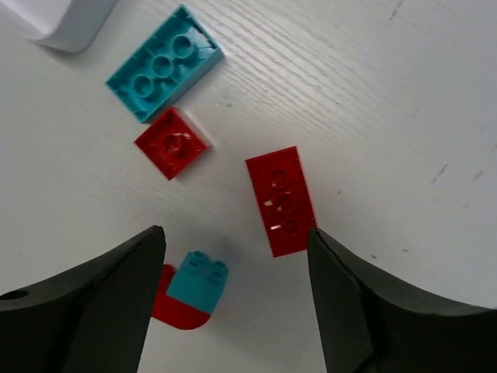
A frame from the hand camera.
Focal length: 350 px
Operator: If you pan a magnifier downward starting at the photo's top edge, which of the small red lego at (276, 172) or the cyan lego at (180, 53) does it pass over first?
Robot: The cyan lego
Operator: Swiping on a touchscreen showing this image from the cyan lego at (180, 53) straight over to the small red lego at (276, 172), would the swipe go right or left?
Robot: Right
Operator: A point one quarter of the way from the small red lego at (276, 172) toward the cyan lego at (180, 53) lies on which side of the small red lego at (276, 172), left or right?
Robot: Left
